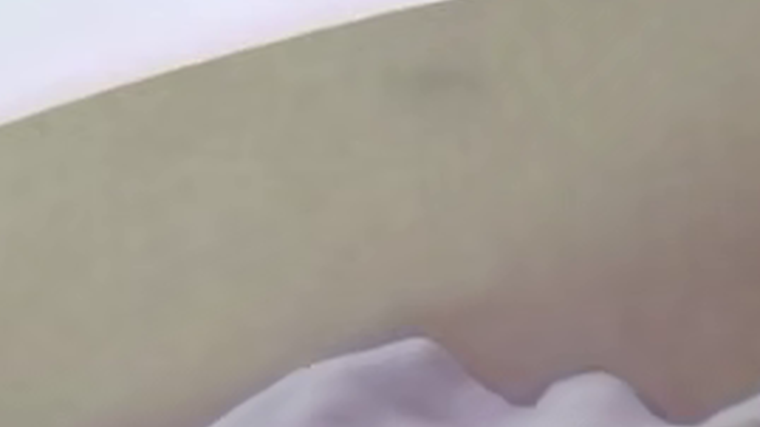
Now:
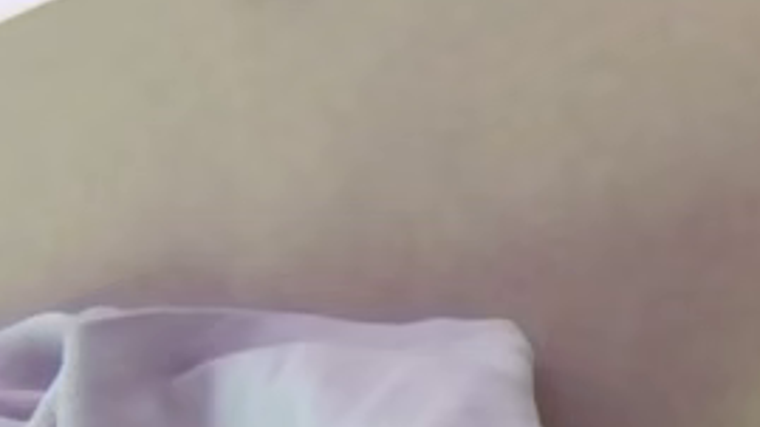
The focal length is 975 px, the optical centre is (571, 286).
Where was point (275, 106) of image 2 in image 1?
[444, 223]
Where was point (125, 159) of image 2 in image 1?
[280, 266]
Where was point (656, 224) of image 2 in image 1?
out of view
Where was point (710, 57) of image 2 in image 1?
out of view
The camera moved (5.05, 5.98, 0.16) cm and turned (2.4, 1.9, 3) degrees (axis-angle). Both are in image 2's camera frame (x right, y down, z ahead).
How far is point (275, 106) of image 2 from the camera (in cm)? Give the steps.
Match in image 1: (444, 223)
Lens distortion: too large to triangulate
Depth by eye ≈ 33.7 cm
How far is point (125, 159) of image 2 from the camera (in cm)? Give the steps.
Match in image 1: (280, 266)
Lens distortion: too large to triangulate
Depth by eye ≈ 33.4 cm
